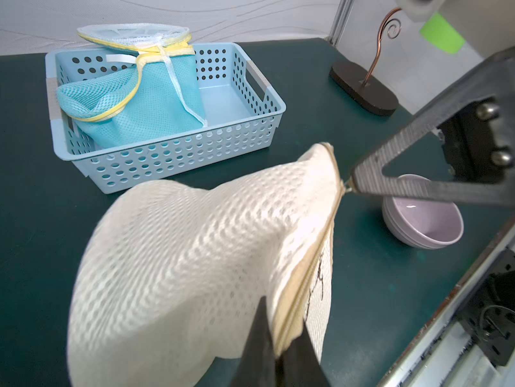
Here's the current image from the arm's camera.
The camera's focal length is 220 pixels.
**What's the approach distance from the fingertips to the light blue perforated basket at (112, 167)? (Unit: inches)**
7.2 inches.

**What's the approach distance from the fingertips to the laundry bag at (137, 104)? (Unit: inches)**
9.7 inches.

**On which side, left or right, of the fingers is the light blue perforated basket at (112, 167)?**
Left.

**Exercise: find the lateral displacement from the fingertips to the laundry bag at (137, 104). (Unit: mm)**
Left: 190 millimetres.

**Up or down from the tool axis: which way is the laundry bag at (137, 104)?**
Up.

